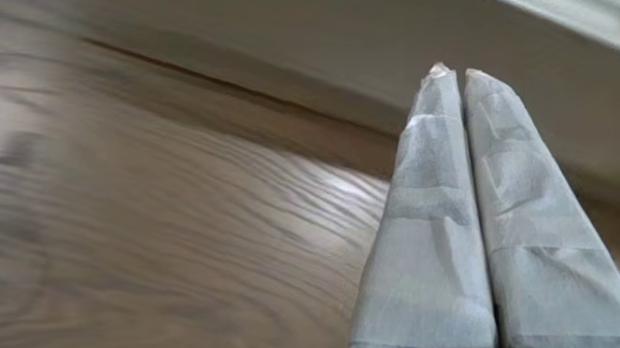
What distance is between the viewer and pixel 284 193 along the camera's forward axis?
801mm

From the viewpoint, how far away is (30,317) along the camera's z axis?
0.758 meters

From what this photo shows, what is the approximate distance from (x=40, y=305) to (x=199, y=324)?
17.7cm

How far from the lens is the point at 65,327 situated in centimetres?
76.4

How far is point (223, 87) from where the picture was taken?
2.586 feet

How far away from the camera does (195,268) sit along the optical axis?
2.579ft

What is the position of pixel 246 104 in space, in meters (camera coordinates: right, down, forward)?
(-0.076, -0.090, 0.791)

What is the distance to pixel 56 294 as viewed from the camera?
762mm

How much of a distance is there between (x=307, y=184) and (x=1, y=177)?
34.9 centimetres

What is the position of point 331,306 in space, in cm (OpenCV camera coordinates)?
(3.4, 17.3, 81.4)

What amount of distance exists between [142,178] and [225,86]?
5.92 inches

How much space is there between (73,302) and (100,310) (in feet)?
0.101

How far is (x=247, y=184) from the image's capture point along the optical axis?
2.603ft

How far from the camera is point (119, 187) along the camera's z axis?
77.0 centimetres

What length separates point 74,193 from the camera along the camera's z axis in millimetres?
762

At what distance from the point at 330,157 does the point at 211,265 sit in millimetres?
200

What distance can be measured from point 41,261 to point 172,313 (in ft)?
0.520

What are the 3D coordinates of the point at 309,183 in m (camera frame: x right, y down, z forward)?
(0.004, 0.011, 0.806)
